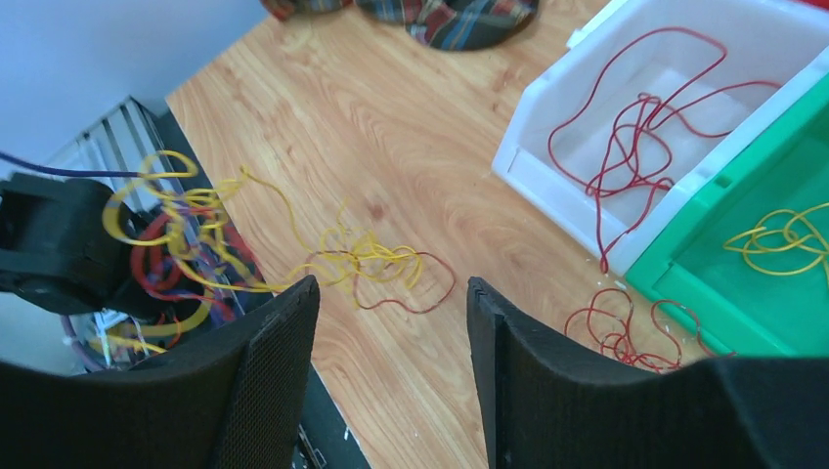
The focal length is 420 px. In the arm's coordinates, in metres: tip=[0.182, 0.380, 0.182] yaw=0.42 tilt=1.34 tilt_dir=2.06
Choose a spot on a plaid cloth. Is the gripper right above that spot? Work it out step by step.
Plaid cloth: at (453, 24)
Spot straight below the gripper: (470, 363)
Error right in the image ≈ 0.007 m (measured parallel to the ground, though from here the point appears left of the landing spot)
Error up in the image ≈ 0.315 m
Image right, in the arm's axes = (cos(yaw), sin(yaw)) = (cos(0.42), sin(0.42)) = (0.913, 0.408)
Image up, in the arm's axes = (-sin(yaw), cos(yaw)) = (-0.408, 0.913)
Move = error right × image right + error up × image up = 0.007 × (0.913, 0.408) + 0.315 × (-0.408, 0.913) = (-0.122, 0.290) m
New position = tip + move = (0.182, 0.380) + (-0.122, 0.290) = (0.060, 0.670) m
Distance to move = √((-0.122)² + 0.290²) = 0.315 m
Lined up (within 0.02 m)? 0.315 ≥ 0.02, so no
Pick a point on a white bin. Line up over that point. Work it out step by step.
White bin: at (772, 31)
Spot straight below the gripper: (470, 363)
Error right in the image ≈ 0.210 m
Error up in the image ≈ 0.176 m
Image right, in the arm's axes = (cos(yaw), sin(yaw)) = (cos(0.42), sin(0.42)) = (0.913, 0.408)
Image up, in the arm's axes = (-sin(yaw), cos(yaw)) = (-0.408, 0.913)
Move = error right × image right + error up × image up = 0.210 × (0.913, 0.408) + 0.176 × (-0.408, 0.913) = (0.120, 0.246) m
New position = tip + move = (0.182, 0.380) + (0.120, 0.246) = (0.302, 0.626) m
Distance to move = √(0.120² + 0.246²) = 0.274 m
Lined up to begin with (within 0.02 m)? 0.274 ≥ 0.02, so no
